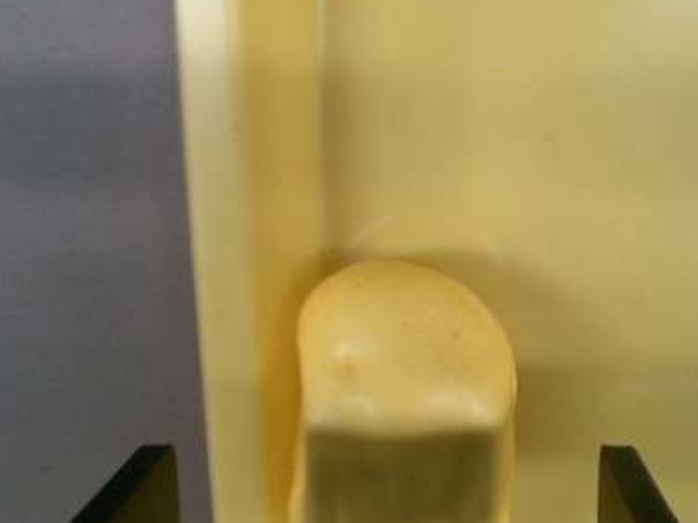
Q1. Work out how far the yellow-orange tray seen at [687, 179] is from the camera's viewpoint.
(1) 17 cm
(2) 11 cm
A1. 1

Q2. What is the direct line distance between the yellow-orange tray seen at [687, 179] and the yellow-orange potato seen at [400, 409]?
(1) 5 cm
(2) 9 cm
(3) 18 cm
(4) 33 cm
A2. 2

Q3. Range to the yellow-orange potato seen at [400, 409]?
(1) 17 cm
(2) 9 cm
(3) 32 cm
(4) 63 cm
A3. 1

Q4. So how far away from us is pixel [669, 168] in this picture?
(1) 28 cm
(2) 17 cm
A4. 2

